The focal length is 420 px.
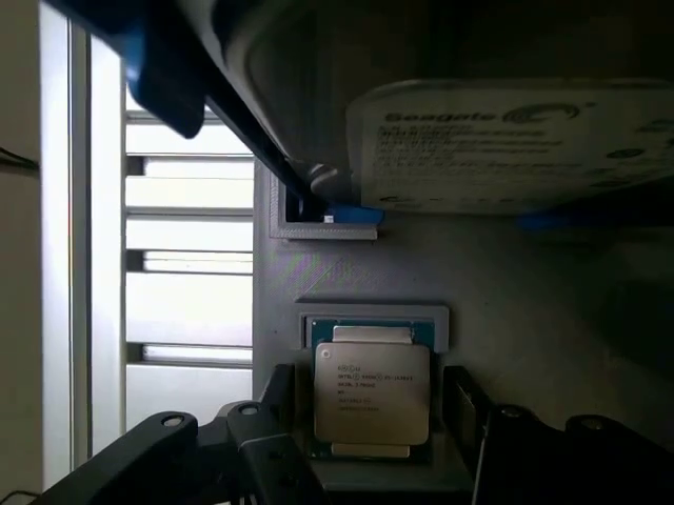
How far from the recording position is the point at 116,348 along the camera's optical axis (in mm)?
174

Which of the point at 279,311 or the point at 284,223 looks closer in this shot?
the point at 284,223

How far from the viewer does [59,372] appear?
0.17 meters

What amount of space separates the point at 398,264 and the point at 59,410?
15.5 centimetres

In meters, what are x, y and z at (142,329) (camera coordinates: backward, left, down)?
(-0.173, 0.081, 0.031)

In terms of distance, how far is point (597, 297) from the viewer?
0.16 m

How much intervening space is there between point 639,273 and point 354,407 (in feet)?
0.39

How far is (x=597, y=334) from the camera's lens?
0.514 ft

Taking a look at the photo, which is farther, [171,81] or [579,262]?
[579,262]

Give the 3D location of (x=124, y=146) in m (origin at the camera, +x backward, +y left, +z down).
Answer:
(-0.171, 0.088, -0.046)

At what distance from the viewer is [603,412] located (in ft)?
0.52

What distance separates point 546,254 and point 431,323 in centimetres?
5.3

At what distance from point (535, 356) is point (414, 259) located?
60 millimetres

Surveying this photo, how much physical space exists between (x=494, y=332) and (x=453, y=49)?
0.14 meters

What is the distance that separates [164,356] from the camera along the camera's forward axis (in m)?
0.17

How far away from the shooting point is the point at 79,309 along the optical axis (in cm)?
17.4

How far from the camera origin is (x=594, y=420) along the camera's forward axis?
0.319ft

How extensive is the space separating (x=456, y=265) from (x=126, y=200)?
5.39 inches

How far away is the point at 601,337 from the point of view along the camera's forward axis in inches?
6.17

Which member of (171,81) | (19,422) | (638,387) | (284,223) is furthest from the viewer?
(19,422)

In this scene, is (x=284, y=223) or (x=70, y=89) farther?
(x=70, y=89)

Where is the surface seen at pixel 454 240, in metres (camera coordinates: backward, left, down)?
(-0.159, -0.045, -0.007)

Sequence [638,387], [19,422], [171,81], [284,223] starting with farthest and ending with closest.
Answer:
[19,422]
[638,387]
[284,223]
[171,81]
